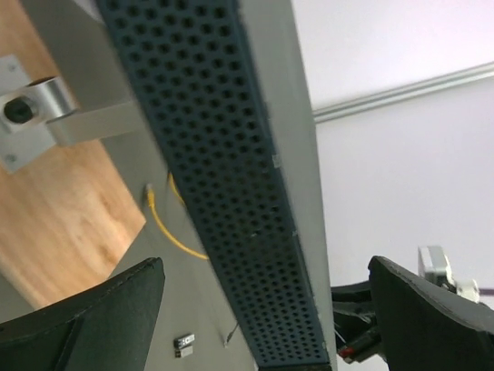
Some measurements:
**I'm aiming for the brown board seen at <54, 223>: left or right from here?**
Left.

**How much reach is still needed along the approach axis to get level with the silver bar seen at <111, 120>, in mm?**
216 mm.

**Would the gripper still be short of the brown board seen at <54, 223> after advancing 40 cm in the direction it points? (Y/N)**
N.

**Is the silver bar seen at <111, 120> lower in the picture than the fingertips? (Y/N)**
N.

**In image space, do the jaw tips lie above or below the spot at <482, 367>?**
Above.

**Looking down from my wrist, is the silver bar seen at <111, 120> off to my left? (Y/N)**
Y.

